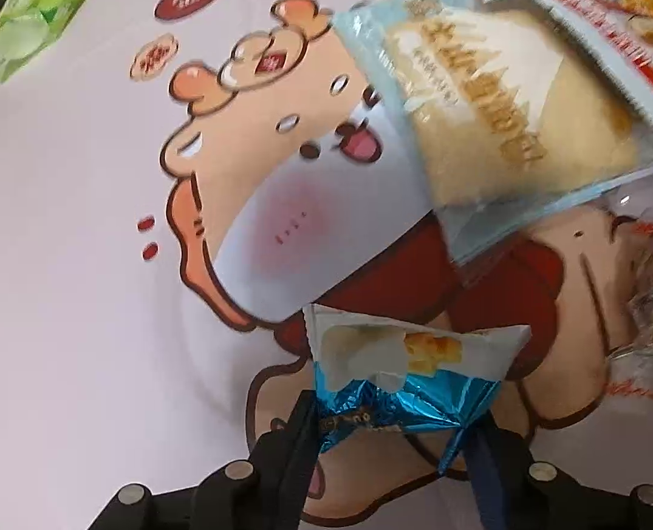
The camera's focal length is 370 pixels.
Work out how far point 155,224 is from the camera's viewpoint.
16 cm.
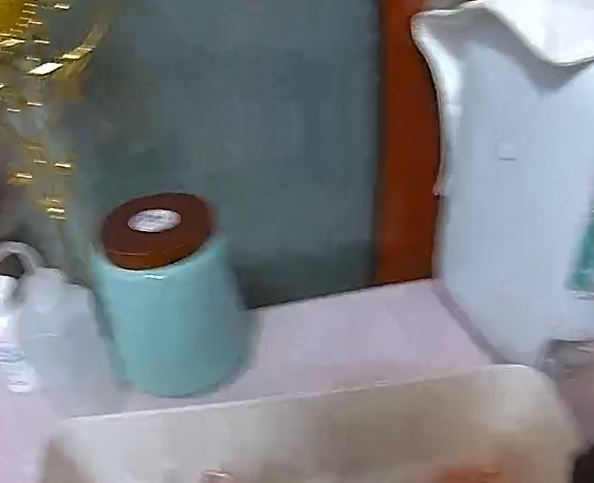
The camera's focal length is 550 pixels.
Work out how far the white bin at 78,475 is from the camera's viewpoint.
29 cm.
